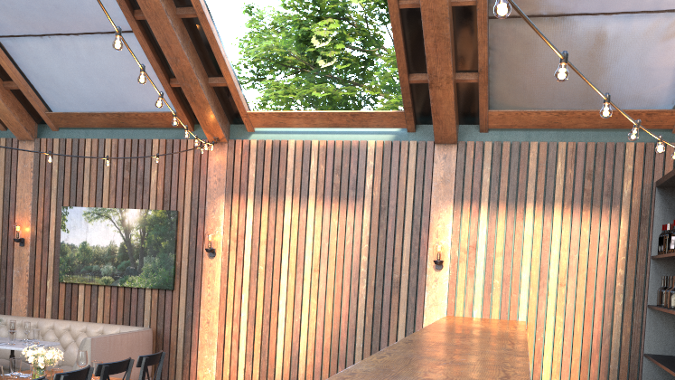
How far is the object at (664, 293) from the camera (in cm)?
806.6
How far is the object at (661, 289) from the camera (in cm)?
815.5
